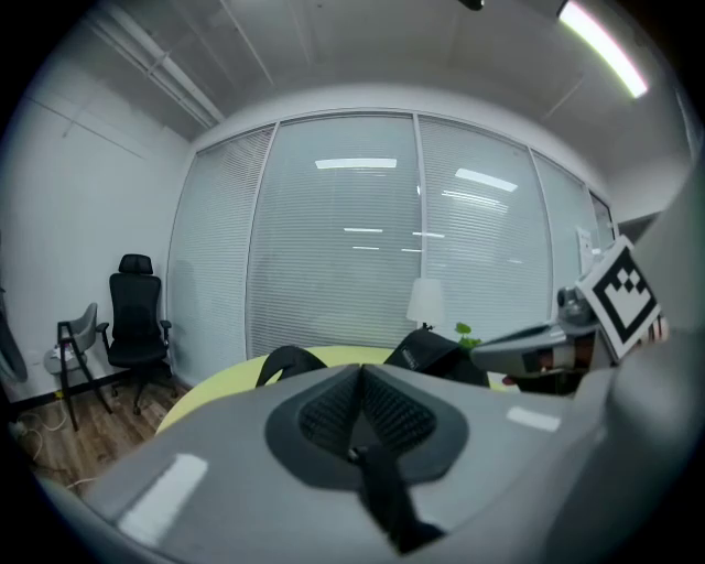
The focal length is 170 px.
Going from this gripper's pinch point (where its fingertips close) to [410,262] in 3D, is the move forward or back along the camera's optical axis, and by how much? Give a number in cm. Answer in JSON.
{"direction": "forward", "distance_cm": 80.1}

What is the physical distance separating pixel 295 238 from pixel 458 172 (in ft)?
3.855

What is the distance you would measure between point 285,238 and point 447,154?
1.255m

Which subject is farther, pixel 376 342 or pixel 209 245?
pixel 209 245

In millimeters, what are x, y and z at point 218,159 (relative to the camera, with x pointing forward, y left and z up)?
(1087, 1272, 1152)

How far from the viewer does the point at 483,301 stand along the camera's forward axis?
2.834 ft

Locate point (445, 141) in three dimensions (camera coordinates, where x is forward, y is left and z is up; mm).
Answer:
(914, -672, 1031)

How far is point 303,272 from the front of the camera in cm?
96.5

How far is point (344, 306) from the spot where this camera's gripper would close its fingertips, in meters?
0.834

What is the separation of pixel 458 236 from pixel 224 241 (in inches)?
62.89

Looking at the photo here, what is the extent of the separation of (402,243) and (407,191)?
1.137 feet

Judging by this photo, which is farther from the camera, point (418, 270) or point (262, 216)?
point (262, 216)

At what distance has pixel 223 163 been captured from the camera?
107.6cm

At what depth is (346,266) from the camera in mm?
944

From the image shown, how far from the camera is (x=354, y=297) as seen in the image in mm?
933

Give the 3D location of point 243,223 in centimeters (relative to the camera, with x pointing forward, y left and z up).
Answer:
(101.6, 77.9, 41.4)

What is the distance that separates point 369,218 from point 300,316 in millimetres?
715

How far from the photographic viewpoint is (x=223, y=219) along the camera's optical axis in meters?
1.040

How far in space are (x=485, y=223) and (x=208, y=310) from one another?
6.727 ft

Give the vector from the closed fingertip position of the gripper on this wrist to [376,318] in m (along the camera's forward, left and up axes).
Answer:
(0.807, -0.116, -0.158)

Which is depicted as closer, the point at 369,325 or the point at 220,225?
the point at 369,325

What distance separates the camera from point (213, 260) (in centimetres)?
103.4

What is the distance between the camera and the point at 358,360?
716 mm

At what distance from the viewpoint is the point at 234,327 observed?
0.996 metres

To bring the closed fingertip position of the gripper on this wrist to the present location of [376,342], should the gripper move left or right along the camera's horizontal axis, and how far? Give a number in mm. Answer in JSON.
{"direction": "right", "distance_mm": 118}
